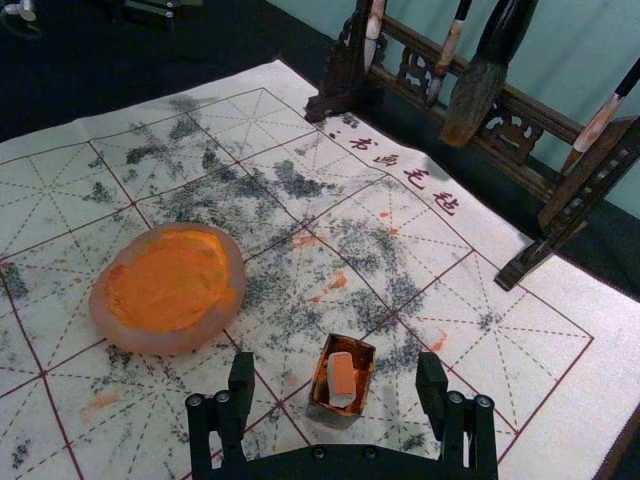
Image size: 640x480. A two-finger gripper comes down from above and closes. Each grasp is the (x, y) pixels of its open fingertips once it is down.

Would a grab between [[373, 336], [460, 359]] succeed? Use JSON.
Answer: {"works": false, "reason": "misses"}

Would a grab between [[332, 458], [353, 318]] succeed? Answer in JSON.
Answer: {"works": true}

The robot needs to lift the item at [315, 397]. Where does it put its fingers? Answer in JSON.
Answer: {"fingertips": [[296, 365], [386, 396]]}

